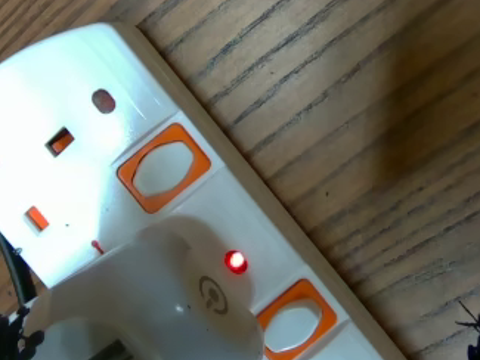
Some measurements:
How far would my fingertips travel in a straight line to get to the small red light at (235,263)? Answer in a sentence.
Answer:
From the end effector fingertips to the small red light at (235,263) it is 3.3 centimetres.
